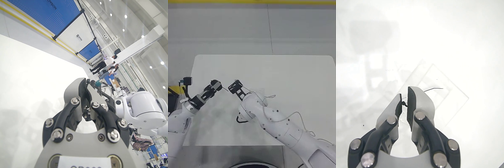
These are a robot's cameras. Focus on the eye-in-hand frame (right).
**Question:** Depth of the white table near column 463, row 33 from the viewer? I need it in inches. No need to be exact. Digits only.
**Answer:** 7

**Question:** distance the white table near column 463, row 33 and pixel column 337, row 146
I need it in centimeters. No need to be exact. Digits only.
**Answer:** 31

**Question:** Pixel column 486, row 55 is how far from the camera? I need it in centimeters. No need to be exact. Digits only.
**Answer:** 22

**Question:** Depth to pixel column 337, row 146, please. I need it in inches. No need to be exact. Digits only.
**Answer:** 6

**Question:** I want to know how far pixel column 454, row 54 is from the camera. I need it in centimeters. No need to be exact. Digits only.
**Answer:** 19

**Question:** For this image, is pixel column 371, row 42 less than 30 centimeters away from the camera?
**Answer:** yes

